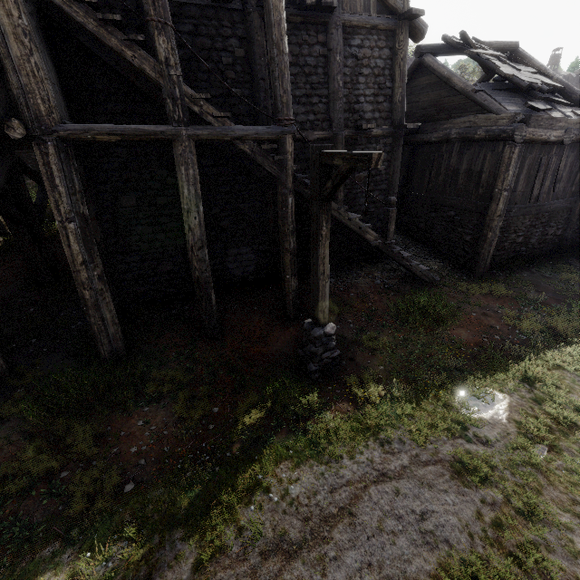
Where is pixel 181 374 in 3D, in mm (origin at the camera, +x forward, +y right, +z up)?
(6555, -2448, -1915)

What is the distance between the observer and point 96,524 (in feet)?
13.3

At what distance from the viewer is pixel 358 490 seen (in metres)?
4.35

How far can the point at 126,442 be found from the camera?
17.1 ft

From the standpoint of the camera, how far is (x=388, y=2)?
846 centimetres

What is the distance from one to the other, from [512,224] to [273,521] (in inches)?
497

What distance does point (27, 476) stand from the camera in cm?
465

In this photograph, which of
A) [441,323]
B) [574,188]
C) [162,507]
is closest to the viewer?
[162,507]

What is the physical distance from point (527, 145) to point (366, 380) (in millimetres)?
10115

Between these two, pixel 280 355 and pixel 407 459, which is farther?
pixel 280 355

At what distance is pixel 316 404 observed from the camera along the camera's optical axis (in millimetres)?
5934

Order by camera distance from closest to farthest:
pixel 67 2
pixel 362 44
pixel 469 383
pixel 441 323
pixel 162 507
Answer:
pixel 162 507, pixel 67 2, pixel 469 383, pixel 441 323, pixel 362 44

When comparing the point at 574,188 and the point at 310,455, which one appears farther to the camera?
the point at 574,188

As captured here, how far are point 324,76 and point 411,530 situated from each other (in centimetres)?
1076

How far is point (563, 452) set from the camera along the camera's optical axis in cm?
488

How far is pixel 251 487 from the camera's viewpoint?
4.39 metres

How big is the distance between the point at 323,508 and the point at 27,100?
8.03m

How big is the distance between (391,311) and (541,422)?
4.56m

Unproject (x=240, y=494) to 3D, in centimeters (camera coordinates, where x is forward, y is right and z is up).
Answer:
(436, -74, -307)

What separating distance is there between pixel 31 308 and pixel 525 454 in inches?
493

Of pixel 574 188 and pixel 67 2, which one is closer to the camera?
pixel 67 2

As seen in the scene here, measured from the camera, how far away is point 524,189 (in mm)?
10672

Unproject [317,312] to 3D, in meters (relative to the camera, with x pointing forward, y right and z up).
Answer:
(6.17, 0.59, -0.47)
